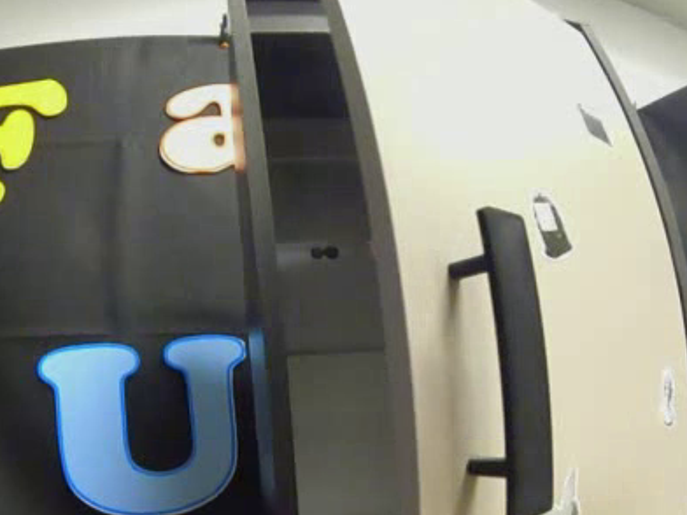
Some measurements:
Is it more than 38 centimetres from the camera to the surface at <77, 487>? yes
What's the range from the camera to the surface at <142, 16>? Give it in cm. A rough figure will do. ~109 centimetres
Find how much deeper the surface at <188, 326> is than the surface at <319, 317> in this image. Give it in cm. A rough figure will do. ~14 centimetres
